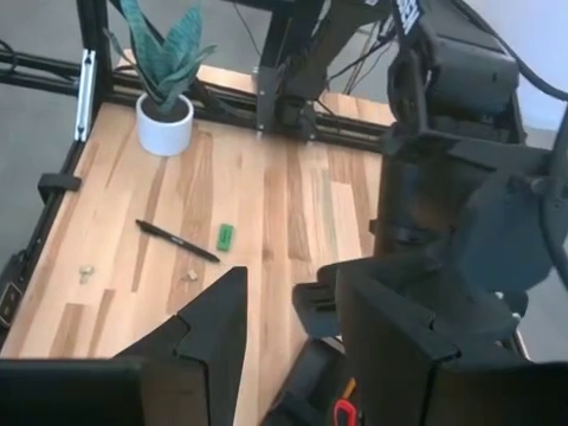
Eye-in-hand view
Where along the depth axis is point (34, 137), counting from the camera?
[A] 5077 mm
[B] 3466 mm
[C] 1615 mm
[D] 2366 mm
C
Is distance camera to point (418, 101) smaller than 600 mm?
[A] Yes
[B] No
A
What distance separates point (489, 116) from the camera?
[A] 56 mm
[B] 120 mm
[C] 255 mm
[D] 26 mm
C
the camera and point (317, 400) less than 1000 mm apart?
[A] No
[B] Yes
B
